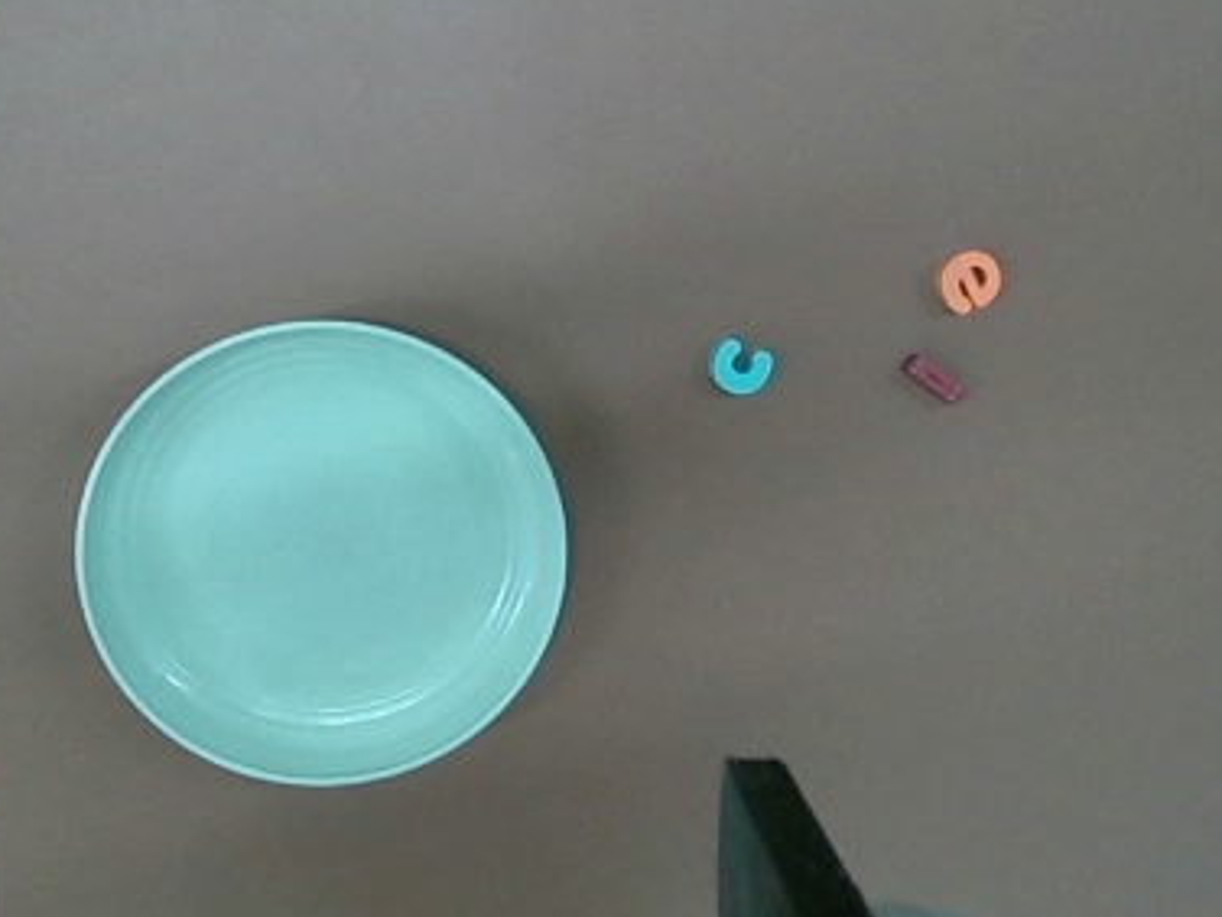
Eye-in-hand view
To fit around the green plate, the fingers should spread eight inches.
